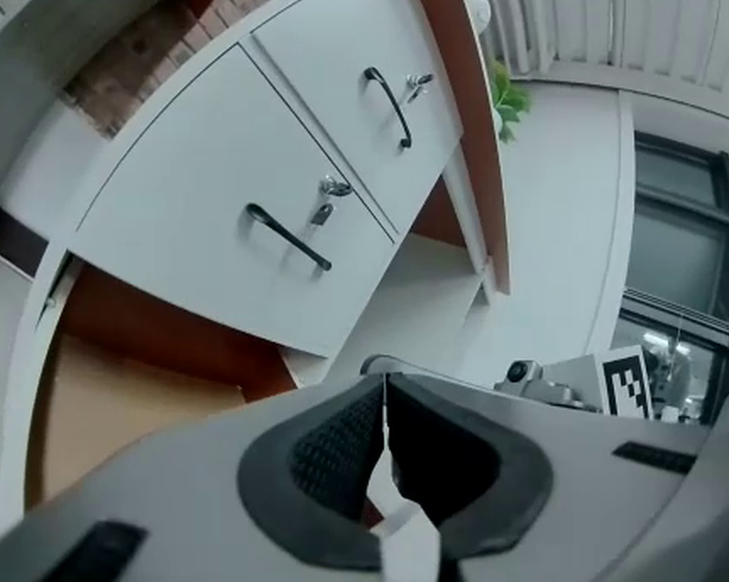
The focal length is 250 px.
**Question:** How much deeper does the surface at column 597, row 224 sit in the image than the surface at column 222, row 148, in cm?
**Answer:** 83.7

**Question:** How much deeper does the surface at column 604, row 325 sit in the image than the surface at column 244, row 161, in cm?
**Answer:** 68.8

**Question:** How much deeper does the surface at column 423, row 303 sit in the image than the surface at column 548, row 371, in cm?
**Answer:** 69.6

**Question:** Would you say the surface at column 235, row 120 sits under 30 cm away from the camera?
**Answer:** yep

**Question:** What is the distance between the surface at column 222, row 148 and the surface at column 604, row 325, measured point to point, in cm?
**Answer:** 138.1

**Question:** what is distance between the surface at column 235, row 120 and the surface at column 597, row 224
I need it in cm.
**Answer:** 157.1

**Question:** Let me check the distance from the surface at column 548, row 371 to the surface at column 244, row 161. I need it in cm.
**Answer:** 28.2

